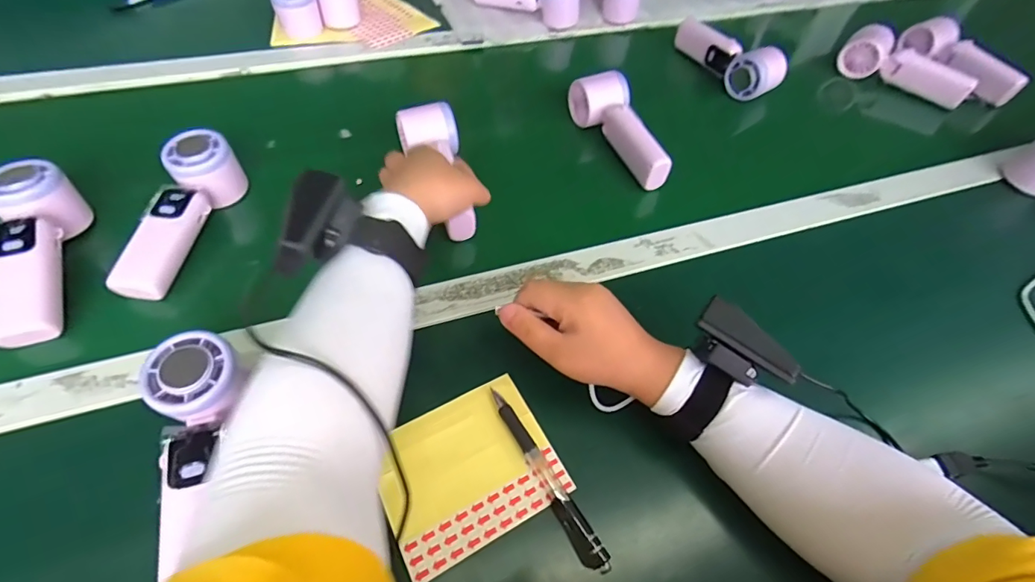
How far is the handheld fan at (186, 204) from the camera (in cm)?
42.2
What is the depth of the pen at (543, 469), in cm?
33.2
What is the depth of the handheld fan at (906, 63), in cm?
68.0
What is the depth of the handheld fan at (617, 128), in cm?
53.5
